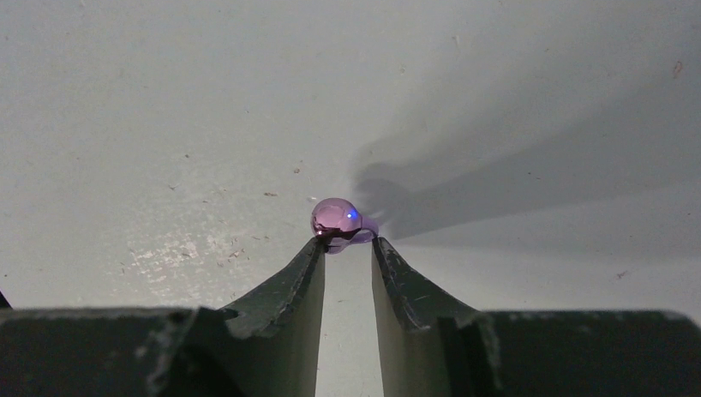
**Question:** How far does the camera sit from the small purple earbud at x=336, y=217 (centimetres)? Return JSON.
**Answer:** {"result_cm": 15.2}

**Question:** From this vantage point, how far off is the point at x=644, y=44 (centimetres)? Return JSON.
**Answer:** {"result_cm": 11.0}

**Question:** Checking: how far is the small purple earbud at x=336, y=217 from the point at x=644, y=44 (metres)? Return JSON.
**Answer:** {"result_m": 0.116}

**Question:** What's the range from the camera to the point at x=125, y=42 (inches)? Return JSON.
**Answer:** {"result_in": 6.0}

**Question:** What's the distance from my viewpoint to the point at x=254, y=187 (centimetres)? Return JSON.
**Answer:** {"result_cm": 16.2}

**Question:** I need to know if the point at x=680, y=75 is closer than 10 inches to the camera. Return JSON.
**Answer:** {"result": true}

